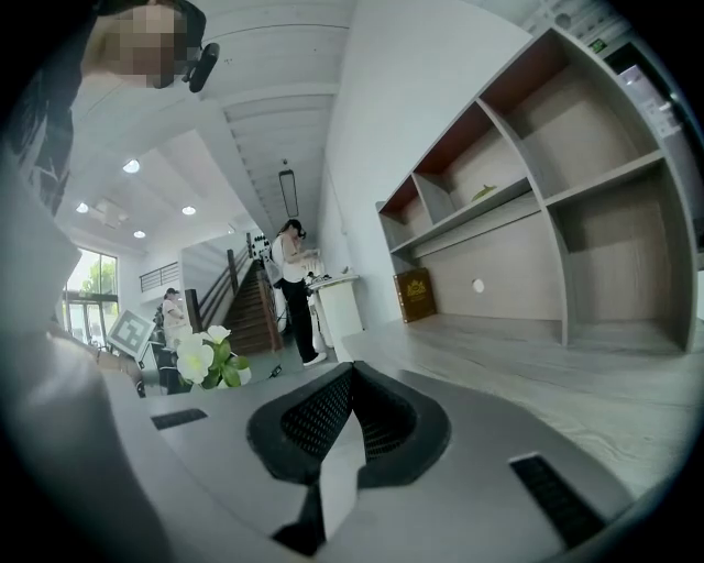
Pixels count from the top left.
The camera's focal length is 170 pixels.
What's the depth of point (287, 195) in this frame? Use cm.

roughly 227.4 cm

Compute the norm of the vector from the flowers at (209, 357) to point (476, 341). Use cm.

roughly 55.1 cm

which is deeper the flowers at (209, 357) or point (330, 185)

point (330, 185)

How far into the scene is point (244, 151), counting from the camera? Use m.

roughly 1.552 m

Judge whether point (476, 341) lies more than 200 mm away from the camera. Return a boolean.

true

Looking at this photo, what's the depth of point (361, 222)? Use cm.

roughly 139.9 cm

